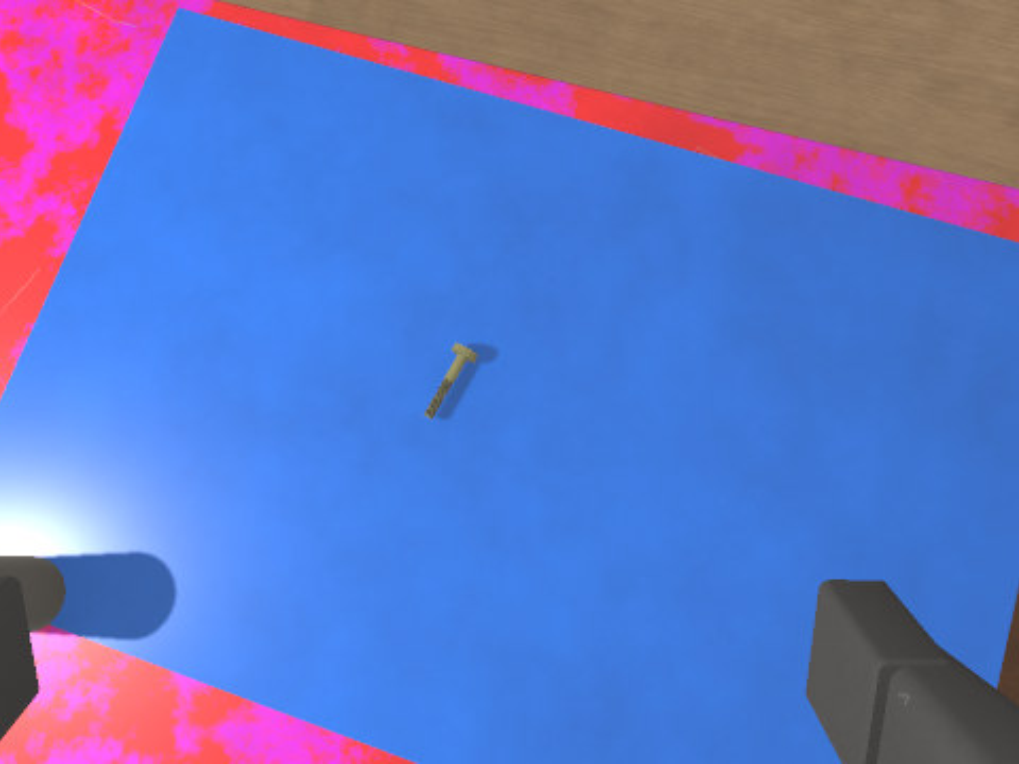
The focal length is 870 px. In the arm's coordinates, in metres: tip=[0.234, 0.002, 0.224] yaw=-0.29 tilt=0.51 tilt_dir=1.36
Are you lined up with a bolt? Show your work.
Bolt: pixel (451, 376)
Where the gripper would land: (502, 590)
Offset right in the picture ≈ -0.023 m
Offset up in the picture ≈ 0.093 m
Picture right, in the arm's axes = (cos(yaw), sin(yaw)) = (cos(-0.29), sin(-0.29)) = (0.958, -0.286)
Picture up, in the arm's axes = (-sin(yaw), cos(yaw)) = (0.286, 0.958)
Move = offset right · picture right + offset up · picture up = -0.023 · (0.958, -0.286) + 0.093 · (0.286, 0.958) = (0.005, 0.096) m
New position = tip + move = (0.234, 0.002) + (0.005, 0.096) = (0.239, 0.098) m
Length of the move = √(0.005² + 0.096²) = 0.096 m
Lined up (within 0.02 m)? 0.096 ≥ 0.02, so no
